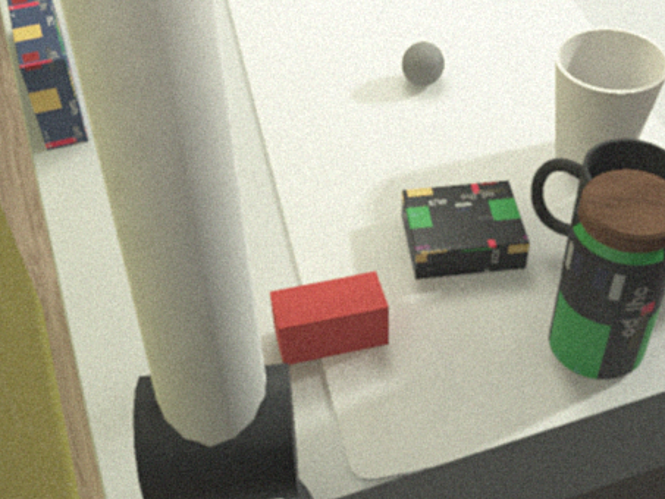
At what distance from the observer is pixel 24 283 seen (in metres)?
1.72

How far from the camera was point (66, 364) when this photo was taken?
181.2cm

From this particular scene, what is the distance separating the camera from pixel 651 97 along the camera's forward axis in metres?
0.73

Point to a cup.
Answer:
(605, 69)

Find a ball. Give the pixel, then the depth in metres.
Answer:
[423,63], 0.865 metres

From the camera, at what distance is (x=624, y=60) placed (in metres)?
0.78

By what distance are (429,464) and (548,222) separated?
221 mm

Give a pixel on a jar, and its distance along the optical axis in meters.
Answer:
[615,272], 0.568 meters

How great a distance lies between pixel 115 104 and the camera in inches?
13.56

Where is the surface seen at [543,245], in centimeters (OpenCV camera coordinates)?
(16.5, -0.3, 74.1)

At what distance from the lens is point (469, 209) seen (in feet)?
2.40

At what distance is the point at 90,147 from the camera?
2.796ft

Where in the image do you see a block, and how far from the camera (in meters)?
(331, 317), 0.643 meters

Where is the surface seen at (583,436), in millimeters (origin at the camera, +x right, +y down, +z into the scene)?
(65, 48, 240)

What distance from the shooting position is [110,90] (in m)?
0.34
